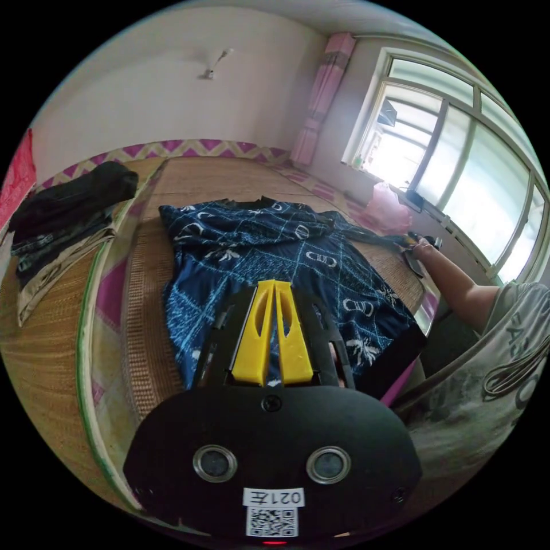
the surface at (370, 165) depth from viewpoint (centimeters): 144.8
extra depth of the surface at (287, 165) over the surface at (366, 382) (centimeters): 180.4
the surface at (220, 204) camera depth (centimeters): 60.1
